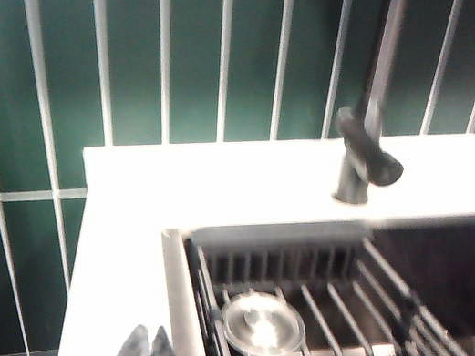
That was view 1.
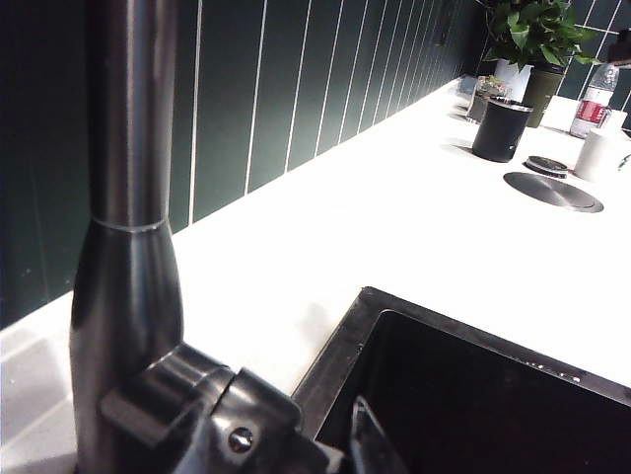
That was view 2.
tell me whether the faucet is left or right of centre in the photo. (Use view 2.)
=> left
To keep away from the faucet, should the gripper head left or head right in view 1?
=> left
